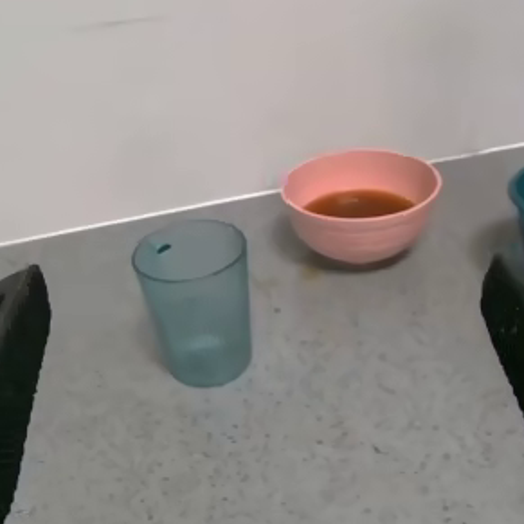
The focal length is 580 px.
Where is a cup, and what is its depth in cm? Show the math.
Pixel: (188, 260)
Edges: (186, 222), (198, 386)
Span in the image = √((198 − 186)² + (386 − 222)²) = 164 px
Actual span ≈ 12.9 cm
Distance from the camera = focal length × actual span ÷ span in the image = 580 × 12.9 ÷ 164 = 45.6 cm
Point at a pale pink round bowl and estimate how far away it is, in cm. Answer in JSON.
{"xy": [357, 242], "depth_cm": 50.7}
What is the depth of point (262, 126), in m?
0.671
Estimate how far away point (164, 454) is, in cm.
41.3
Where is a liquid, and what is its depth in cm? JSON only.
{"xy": [352, 202], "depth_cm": 60.7}
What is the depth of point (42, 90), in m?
0.618
